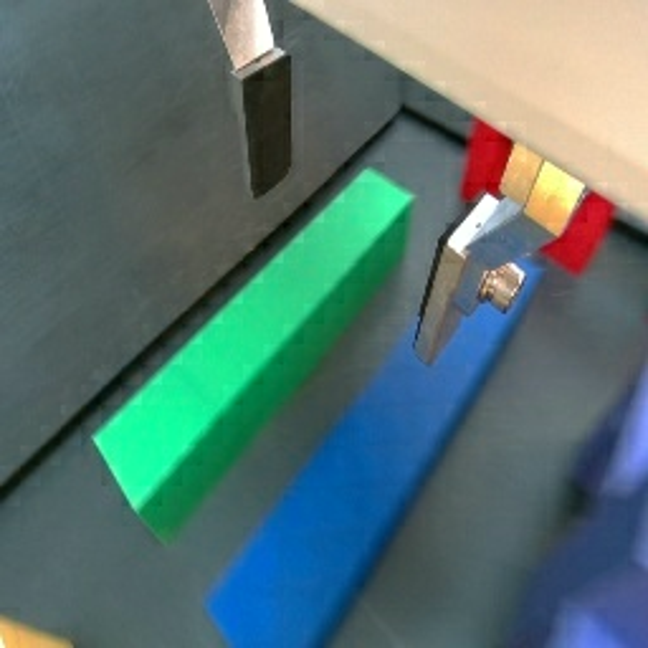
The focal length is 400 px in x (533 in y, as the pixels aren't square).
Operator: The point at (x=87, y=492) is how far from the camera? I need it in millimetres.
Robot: 204 millimeters
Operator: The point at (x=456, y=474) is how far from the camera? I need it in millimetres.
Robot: 199 millimeters
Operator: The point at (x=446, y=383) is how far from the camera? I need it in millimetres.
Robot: 181 millimeters
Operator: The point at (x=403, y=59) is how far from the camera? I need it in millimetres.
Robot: 69 millimeters
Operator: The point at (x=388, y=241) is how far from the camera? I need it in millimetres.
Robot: 245 millimeters
